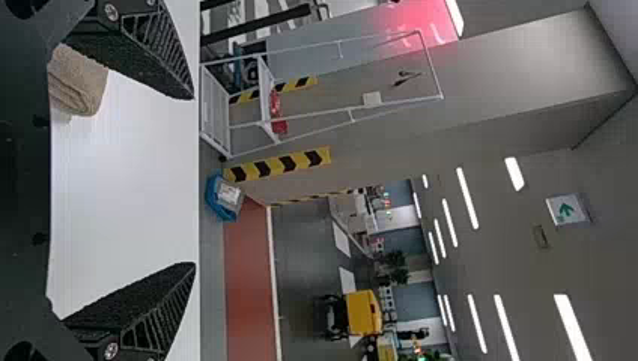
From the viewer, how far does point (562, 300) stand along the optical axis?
10.706 feet

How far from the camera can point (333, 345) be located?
476.6 centimetres

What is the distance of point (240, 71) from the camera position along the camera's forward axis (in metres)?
2.679

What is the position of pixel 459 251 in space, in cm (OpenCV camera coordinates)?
(330.7, 177.7, 793.1)

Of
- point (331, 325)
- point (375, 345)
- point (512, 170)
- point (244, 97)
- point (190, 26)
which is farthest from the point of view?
point (375, 345)

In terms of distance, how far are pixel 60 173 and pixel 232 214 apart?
1967mm

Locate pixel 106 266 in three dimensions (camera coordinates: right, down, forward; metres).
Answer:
(-0.227, 0.092, 0.338)

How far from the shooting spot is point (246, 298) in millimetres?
2446

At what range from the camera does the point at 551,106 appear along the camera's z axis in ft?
6.574

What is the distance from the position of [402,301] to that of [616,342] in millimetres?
11694

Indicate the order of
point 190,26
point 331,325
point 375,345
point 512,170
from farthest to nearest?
point 375,345
point 331,325
point 512,170
point 190,26

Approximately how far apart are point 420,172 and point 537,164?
147.1cm

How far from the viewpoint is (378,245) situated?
46.446 feet

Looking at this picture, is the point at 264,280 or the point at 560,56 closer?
the point at 560,56

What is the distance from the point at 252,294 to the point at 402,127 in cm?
169.8

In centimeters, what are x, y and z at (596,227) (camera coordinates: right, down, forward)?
(215.6, 38.6, 255.8)

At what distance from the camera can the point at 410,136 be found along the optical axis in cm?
216.4

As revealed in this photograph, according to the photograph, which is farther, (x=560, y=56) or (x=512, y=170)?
(x=512, y=170)

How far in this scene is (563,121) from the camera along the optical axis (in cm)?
219.4

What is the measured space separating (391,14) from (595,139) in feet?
5.833

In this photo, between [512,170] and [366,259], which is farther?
[366,259]

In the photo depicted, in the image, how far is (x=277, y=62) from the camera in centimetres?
256.9

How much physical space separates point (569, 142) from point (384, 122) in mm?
1526
